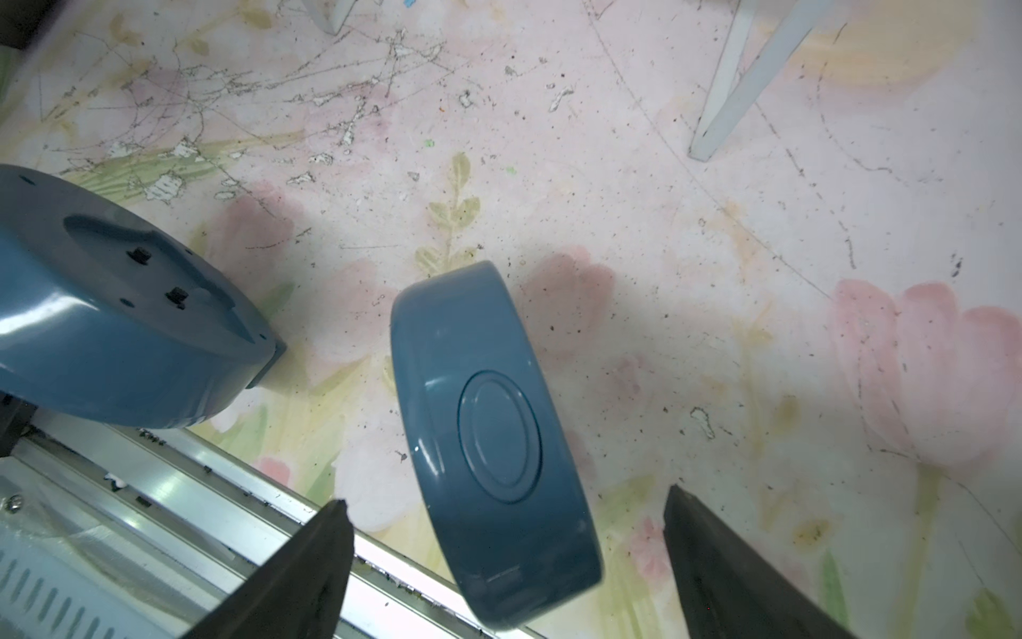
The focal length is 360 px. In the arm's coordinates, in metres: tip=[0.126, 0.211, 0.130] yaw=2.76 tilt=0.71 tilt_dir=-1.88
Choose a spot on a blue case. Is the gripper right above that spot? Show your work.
Blue case: pixel (491, 456)
Going straight down, the gripper lands at: (508, 517)
Offset right in the picture ≈ -0.004 m
Offset up in the picture ≈ 0.015 m
Picture right, in the arm's axes = (cos(yaw), sin(yaw)) = (cos(2.76), sin(2.76)) = (-0.928, 0.372)
Picture up, in the arm's axes = (-sin(yaw), cos(yaw)) = (-0.372, -0.928)
Move = offset right · picture right + offset up · picture up = -0.004 · (-0.928, 0.372) + 0.015 · (-0.372, -0.928) = (-0.002, -0.015) m
Goal = tip + move = (0.126, 0.211) + (-0.002, -0.015) = (0.124, 0.196) m
Distance to move = √((-0.002)² + (-0.015)²) = 0.015 m
Lined up (within 0.02 m)? 0.015 < 0.02, so yes
